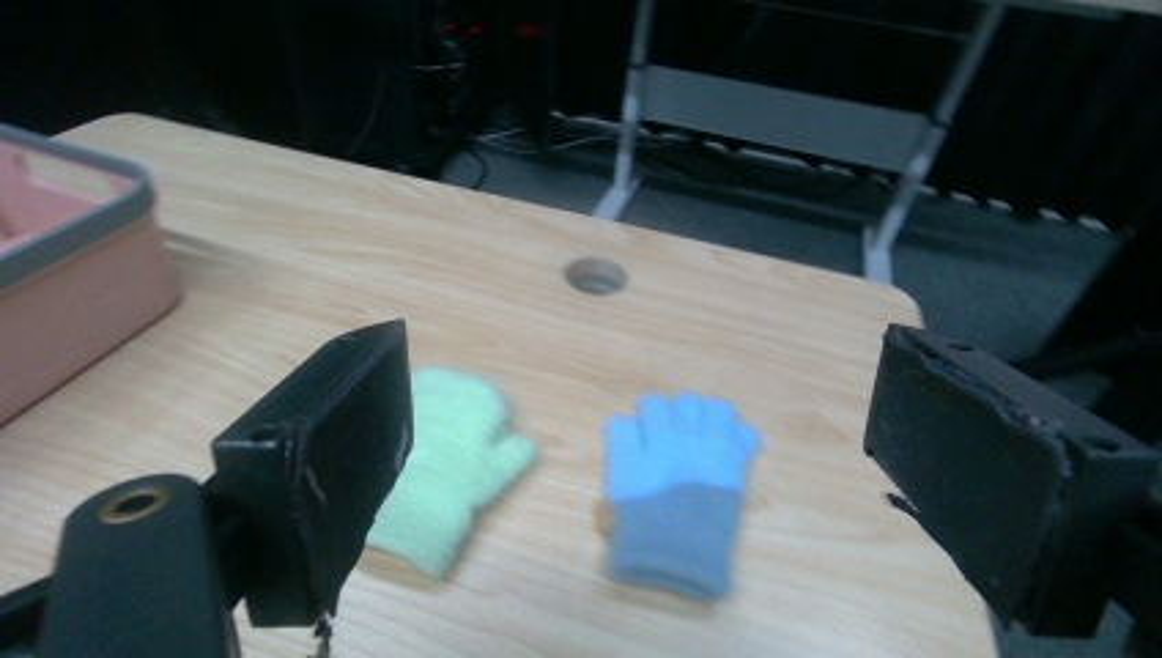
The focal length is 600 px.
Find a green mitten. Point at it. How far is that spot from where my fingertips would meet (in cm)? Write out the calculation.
Where the fingertips would meet: at (627, 363), depth ~ 11.2 cm
Green mitten: at (453, 464), depth ~ 30.1 cm
Forward = object depth - fingertip depth = 30.1 - 11.2 = 18.9 cm
Right of the fingertips ~ -7.3 cm
Down from the fingertips ~ 6.2 cm
Straight-line distance = sqrt(forward**2 + right**2 + down**2) = sqrt(18.9**2 + (-7.3)**2 + 6.2**2) = 21.2 cm
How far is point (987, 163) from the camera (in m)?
1.84
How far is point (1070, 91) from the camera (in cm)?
164.0
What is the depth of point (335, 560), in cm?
6.8
